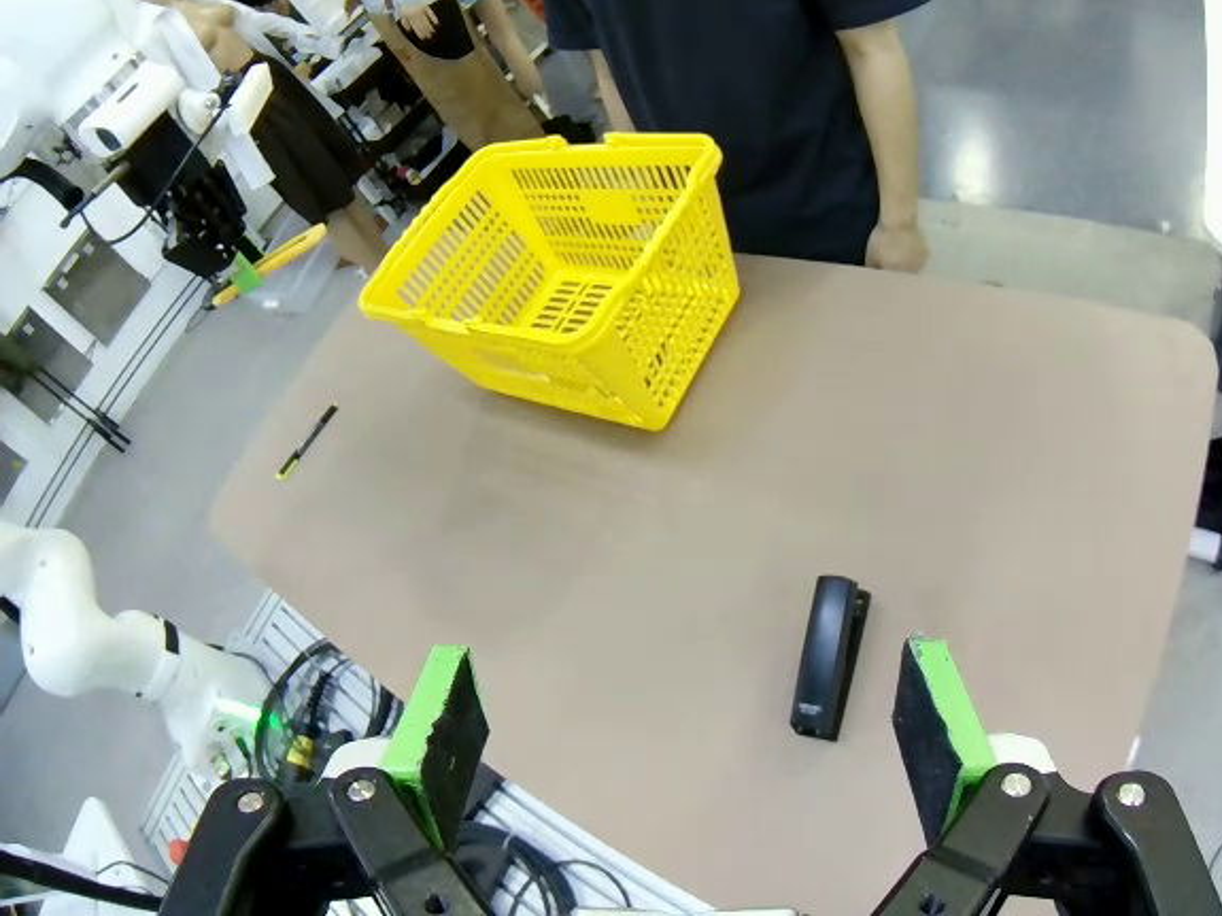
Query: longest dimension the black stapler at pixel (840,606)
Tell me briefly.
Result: around 4.6in
